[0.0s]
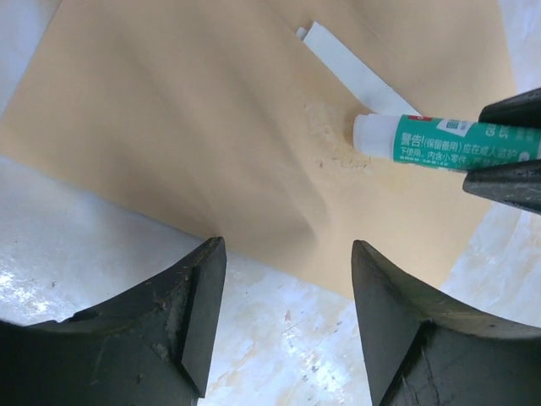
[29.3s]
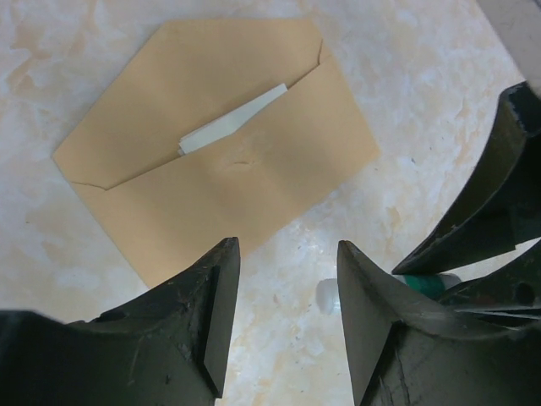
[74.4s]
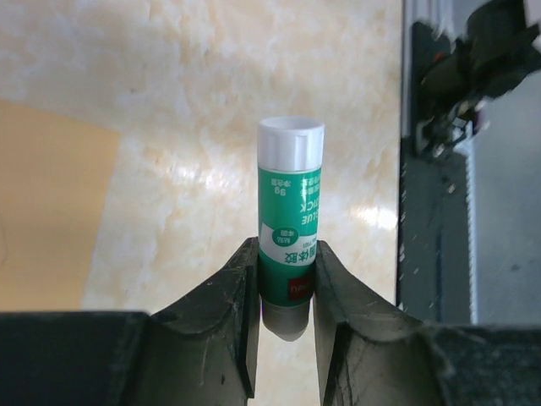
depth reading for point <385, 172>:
427 millimeters
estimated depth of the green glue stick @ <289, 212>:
108 millimeters
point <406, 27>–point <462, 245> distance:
303 millimeters
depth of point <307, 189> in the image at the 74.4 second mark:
106 millimeters
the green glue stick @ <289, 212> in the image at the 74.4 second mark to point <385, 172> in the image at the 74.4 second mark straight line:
347 millimeters
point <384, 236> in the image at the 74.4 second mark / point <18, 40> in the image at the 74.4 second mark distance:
381 millimeters
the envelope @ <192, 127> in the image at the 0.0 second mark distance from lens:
136 millimeters
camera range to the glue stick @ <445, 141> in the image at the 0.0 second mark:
128 millimeters
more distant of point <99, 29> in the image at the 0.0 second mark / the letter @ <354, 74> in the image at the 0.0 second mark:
the letter @ <354, 74> in the image at the 0.0 second mark
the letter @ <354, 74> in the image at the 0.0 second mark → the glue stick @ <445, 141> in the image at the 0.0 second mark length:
50 millimeters
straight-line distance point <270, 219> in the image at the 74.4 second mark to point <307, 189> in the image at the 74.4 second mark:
15 millimeters
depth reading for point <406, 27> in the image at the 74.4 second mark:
489 millimeters
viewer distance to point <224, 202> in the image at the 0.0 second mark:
149 millimeters
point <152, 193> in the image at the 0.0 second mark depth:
138 millimeters
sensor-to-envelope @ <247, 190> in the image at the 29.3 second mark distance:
280 millimeters
